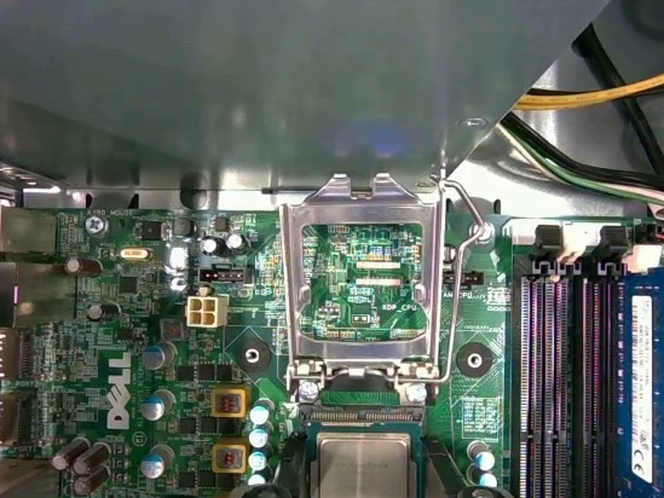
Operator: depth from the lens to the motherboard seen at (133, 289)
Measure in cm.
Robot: 16.7 cm
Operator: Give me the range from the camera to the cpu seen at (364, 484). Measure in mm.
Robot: 150 mm
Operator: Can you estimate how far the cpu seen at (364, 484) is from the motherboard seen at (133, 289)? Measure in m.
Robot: 0.102 m
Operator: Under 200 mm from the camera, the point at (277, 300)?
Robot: Yes
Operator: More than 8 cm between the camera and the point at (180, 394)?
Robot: Yes
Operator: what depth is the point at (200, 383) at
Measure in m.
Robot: 0.164 m
